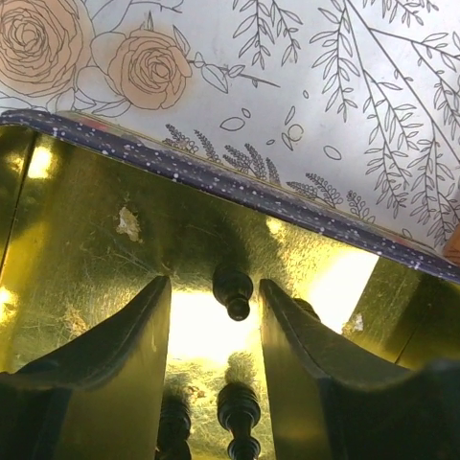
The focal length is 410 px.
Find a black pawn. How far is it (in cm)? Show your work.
Location: (239, 407)
Endpoints: (218, 421), (258, 421)
Span in pixels = 258 - 218 = 40 px
Physical span ≈ 1.6 cm
Depth = focal length * physical span / span in pixels = 410 * 1.6 / 40 = 16.4 cm
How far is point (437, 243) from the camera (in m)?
0.170
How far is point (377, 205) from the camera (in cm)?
16.3
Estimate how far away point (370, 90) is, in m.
0.149
